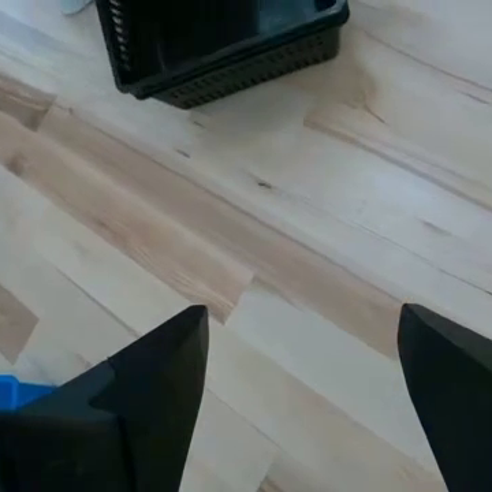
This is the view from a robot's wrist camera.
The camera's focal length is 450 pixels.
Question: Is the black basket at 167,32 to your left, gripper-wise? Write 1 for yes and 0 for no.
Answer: 1

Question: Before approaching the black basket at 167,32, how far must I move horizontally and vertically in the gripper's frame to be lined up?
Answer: left 10.0 centimetres, then up 9.6 centimetres

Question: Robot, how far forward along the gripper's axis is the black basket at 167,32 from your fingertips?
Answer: 32.4 centimetres

